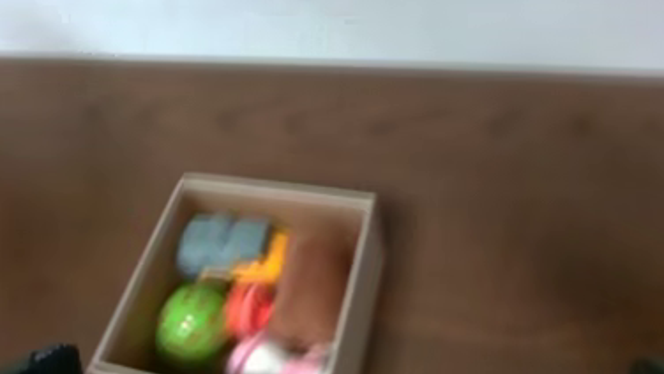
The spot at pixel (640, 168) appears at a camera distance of 59 centimetres.
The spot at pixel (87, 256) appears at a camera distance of 65 centimetres.
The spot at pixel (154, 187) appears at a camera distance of 69 centimetres.
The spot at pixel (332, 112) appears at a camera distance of 71 centimetres.
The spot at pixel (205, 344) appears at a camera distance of 50 centimetres.
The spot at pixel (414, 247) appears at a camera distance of 58 centimetres.
